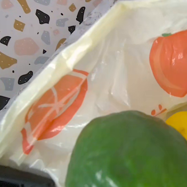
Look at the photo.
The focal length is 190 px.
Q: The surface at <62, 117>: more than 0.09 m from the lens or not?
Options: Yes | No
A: Yes
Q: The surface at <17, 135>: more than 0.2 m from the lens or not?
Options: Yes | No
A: No
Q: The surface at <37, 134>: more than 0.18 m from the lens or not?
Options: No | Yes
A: No
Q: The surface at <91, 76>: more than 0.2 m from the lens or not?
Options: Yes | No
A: No
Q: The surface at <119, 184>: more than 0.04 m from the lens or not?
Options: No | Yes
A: Yes
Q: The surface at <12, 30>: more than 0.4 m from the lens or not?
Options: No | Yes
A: Yes
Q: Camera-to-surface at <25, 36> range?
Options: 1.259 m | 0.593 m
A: 0.593 m
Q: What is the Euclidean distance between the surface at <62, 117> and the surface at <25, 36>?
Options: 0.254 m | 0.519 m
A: 0.519 m
